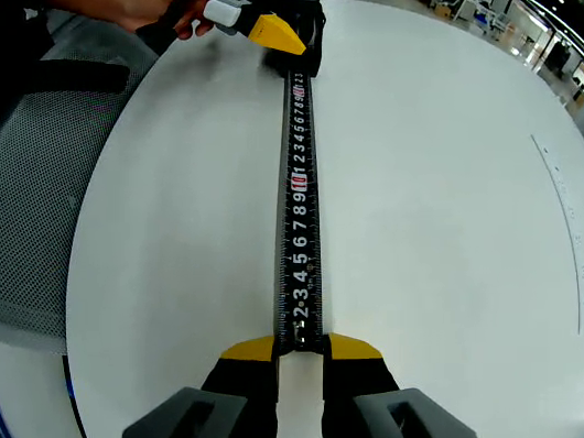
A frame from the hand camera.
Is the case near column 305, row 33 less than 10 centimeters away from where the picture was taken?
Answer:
no
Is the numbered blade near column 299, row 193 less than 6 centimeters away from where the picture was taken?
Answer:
no
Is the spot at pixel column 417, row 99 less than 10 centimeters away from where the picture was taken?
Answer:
no
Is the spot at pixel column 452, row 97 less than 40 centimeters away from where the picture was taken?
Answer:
yes
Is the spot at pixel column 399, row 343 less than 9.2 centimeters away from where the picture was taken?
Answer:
no
